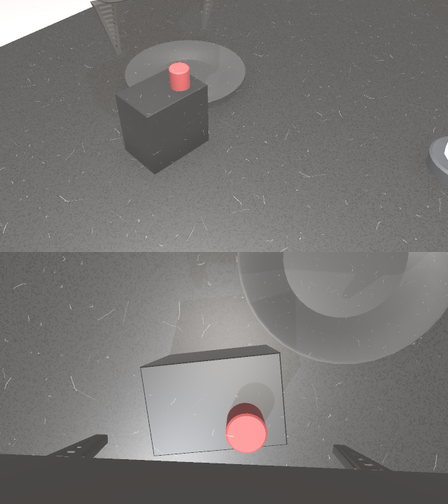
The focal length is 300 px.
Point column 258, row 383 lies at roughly 201 millimetres from the camera.
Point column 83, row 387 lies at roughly 307 millimetres from the camera.
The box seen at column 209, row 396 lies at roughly 204 millimetres from the camera.
